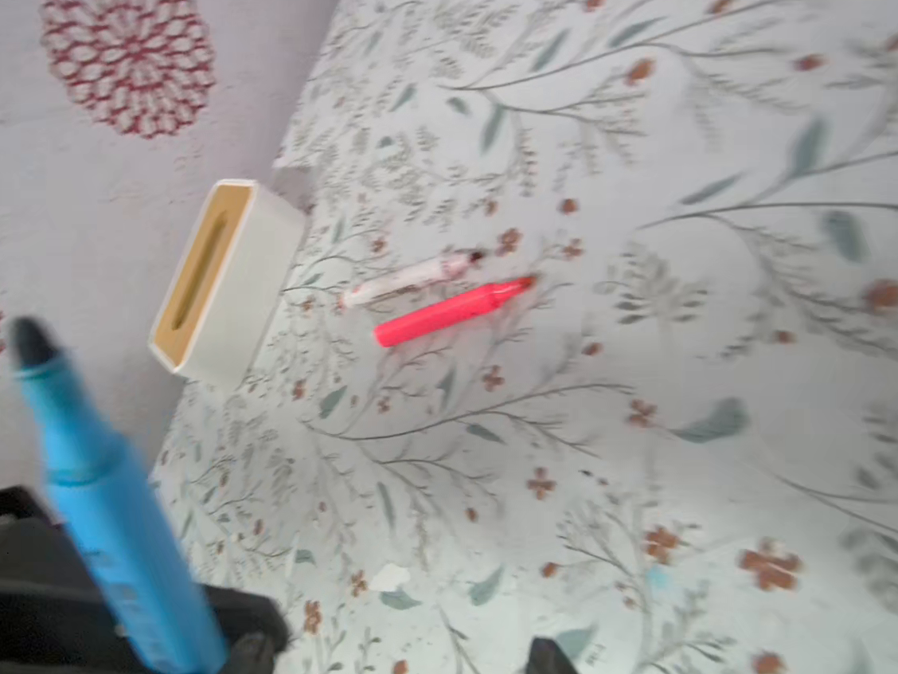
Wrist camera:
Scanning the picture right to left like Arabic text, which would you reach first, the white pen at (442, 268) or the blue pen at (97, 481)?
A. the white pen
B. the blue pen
A
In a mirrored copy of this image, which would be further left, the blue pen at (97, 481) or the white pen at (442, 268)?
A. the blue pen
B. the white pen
B
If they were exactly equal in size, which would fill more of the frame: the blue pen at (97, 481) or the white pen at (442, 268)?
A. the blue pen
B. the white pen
A
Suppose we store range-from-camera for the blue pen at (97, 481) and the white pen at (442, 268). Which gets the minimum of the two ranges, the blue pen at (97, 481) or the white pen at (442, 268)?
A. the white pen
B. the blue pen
B
